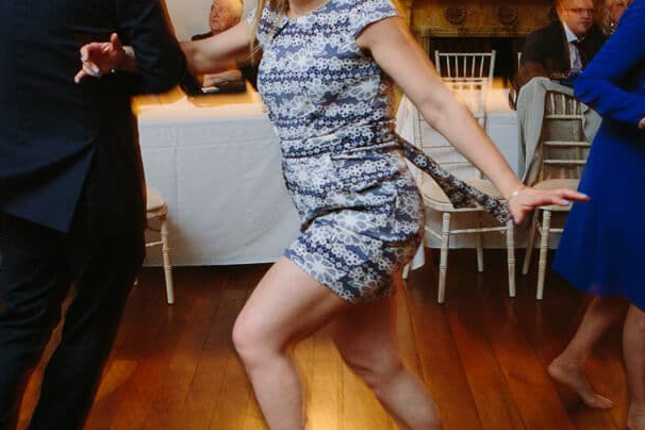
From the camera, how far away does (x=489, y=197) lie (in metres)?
1.87

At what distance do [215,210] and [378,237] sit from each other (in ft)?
7.25

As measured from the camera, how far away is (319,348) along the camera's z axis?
3.20 metres

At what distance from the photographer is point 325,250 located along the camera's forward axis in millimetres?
1763

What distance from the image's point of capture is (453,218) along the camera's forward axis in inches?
160

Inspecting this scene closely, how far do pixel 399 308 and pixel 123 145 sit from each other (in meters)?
1.88

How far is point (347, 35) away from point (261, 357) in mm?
648

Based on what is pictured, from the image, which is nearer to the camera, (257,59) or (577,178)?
(257,59)

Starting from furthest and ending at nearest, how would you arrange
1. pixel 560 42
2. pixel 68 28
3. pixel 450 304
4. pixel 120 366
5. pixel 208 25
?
pixel 208 25 > pixel 560 42 > pixel 450 304 > pixel 120 366 > pixel 68 28

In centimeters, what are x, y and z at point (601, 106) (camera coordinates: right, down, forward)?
(69, -27, 229)

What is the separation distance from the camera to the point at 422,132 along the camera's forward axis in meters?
4.05

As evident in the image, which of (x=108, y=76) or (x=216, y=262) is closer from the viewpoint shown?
(x=108, y=76)

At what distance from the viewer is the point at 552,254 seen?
4472 millimetres

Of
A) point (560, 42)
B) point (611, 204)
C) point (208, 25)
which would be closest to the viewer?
point (611, 204)

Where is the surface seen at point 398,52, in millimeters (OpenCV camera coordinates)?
(145, -311, 1737)

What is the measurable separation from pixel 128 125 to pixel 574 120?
2.30 meters

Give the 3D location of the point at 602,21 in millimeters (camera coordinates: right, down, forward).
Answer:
(2011, -1390, 6592)

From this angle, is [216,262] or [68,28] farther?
[216,262]

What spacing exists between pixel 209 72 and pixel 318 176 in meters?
0.46

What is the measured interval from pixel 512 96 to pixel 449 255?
0.82m

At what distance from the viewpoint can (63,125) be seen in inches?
74.7

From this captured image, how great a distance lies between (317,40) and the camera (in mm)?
1753

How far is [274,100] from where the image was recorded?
1795 mm
